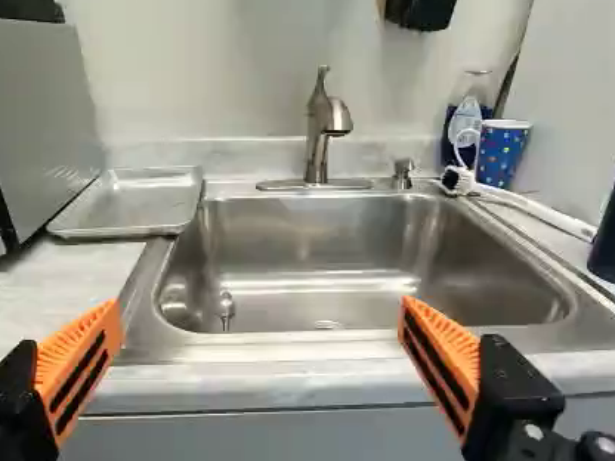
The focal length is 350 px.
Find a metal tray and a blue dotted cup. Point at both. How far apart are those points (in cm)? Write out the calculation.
Metal tray: at (130, 201), depth ~ 71.9 cm
Blue dotted cup: at (504, 138), depth ~ 68.5 cm
Difference across the image ~ 75.1 cm
Depth difference = 71.9 - 68.5 = 3.4 cm
Straight-line distance = sqrt(difference across the image**2 + depth difference**2) = sqrt(75.1**2 + 3.4**2) = 75.2 cm
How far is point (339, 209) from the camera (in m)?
0.767
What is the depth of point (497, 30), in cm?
75.9
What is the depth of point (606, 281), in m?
0.468
